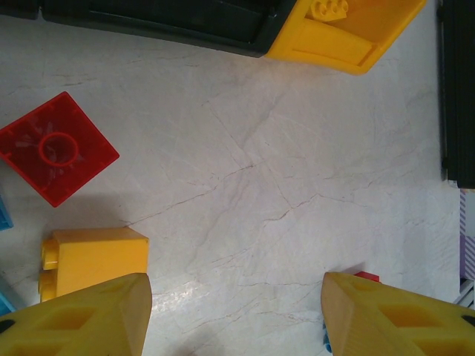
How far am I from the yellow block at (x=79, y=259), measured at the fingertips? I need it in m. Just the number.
0.073

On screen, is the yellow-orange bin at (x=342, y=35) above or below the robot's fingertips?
above

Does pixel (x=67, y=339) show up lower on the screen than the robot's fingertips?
yes

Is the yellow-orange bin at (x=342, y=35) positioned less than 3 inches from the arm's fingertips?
no

